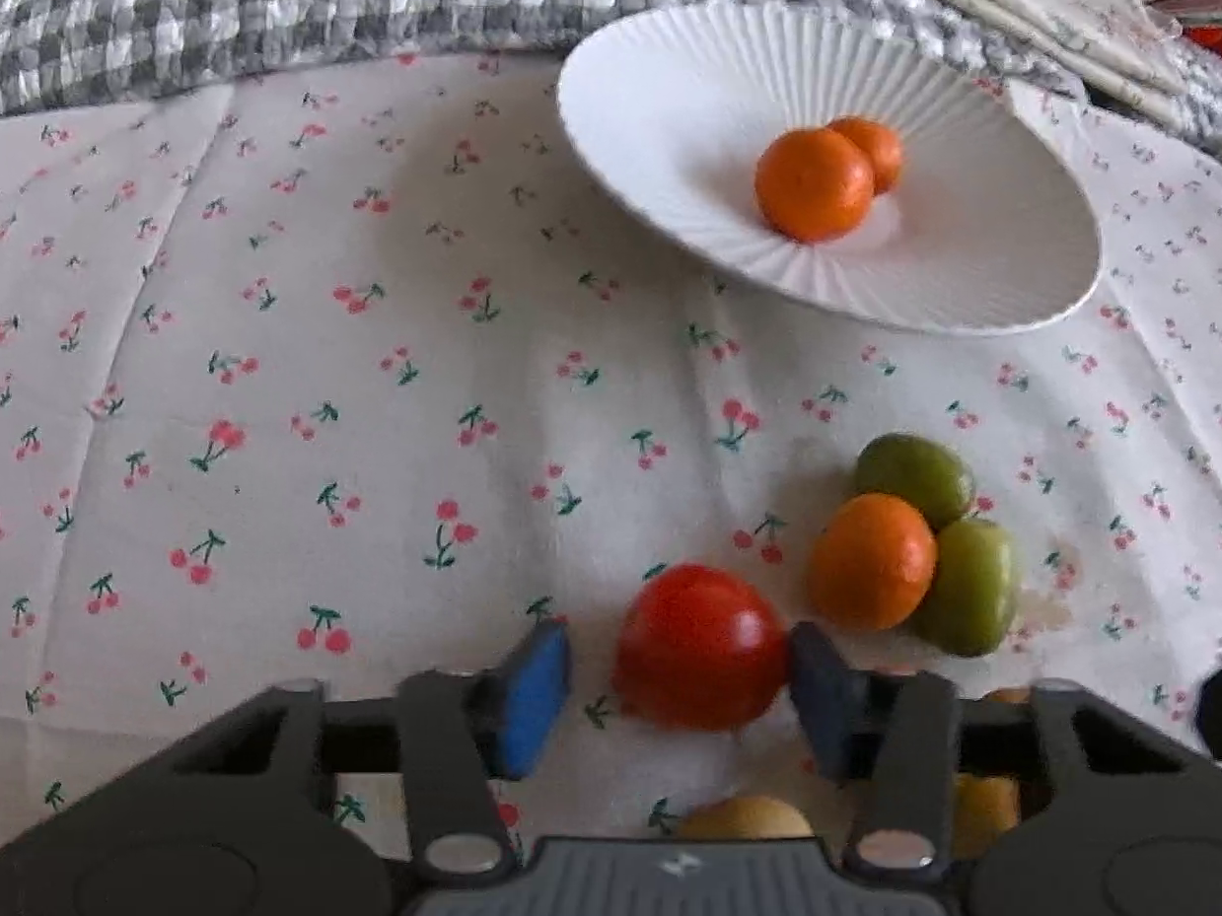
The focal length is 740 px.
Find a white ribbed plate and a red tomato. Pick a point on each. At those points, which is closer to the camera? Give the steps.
White ribbed plate: pixel (675, 102), depth ≈ 26.7 cm
Red tomato: pixel (701, 649), depth ≈ 14.4 cm
Compare the depths: 14.4 < 26.7
Closer to the camera: red tomato
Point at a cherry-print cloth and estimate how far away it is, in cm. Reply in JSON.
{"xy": [296, 374], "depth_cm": 19.6}
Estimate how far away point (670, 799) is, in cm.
15.1
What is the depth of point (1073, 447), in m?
0.228
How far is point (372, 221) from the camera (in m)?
0.233
